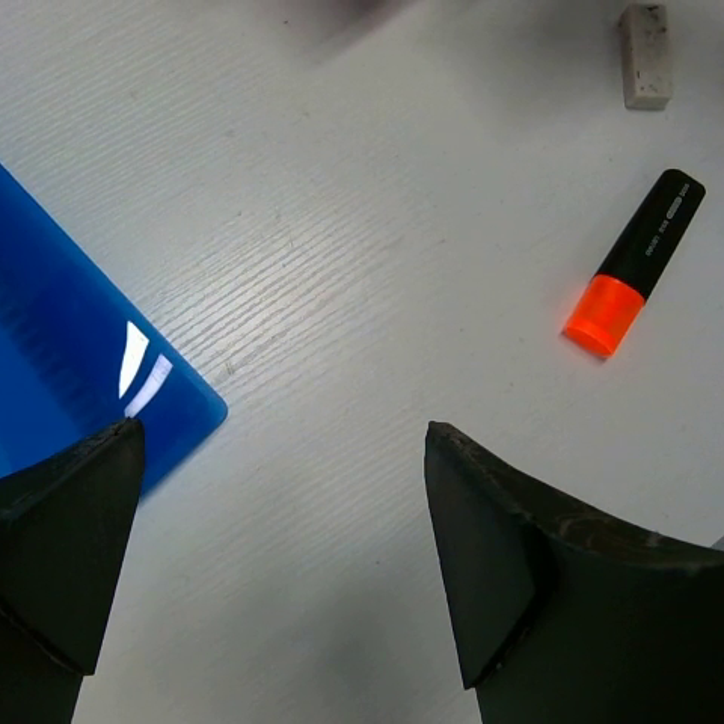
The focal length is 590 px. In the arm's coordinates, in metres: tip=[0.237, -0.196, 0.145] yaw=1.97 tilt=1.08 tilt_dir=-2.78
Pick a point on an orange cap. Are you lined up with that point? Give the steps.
Orange cap: pixel (610, 305)
Where the gripper would land if it went straight down: (272, 456)
Error right in the image ≈ 0.160 m
Error up in the image ≈ 0.071 m
Image right, in the arm's axes = (cos(yaw), sin(yaw)) = (cos(1.97), sin(1.97)) = (-0.389, 0.921)
Image up, in the arm's axes = (-sin(yaw), cos(yaw)) = (-0.921, -0.389)
Move = error right * image right + error up * image up = 0.160 * (-0.389, 0.921) + 0.071 * (-0.921, -0.389) = (-0.128, 0.120) m
New position = tip + move = (0.237, -0.196) + (-0.128, 0.120) = (0.109, -0.076) m
Length of the move = sqrt((-0.128)^2 + 0.120^2) = 0.175 m
Lined up (within 0.02 m)? 0.175 >= 0.02, so no
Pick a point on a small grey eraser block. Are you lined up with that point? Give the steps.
Small grey eraser block: pixel (656, 91)
Where the gripper would land if it went straight down: (272, 456)
Error right in the image ≈ 0.198 m
Error up in the image ≈ 0.188 m
Image right, in the arm's axes = (cos(yaw), sin(yaw)) = (cos(1.97), sin(1.97)) = (-0.389, 0.921)
Image up, in the arm's axes = (-sin(yaw), cos(yaw)) = (-0.921, -0.389)
Move = error right * image right + error up * image up = 0.198 * (-0.389, 0.921) + 0.188 * (-0.921, -0.389) = (-0.250, 0.109) m
New position = tip + move = (0.237, -0.196) + (-0.250, 0.109) = (-0.013, -0.087) m
Length of the move = sqrt((-0.250)^2 + 0.109^2) = 0.273 m
Lined up (within 0.02 m)? 0.273 >= 0.02, so no
